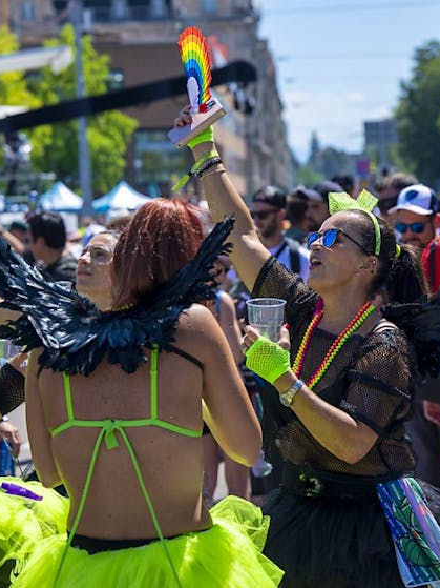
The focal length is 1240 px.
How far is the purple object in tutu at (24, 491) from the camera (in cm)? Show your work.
Edges: (0, 486), (42, 497)
Real size ~ 14.5 cm
Size in the image = sqrt((42 - 0)**2 + (497 - 486)**2) = 43 px
Depth = focal length * real size / size in the image = 1240 * 14.5 / 43 = 418.1 cm
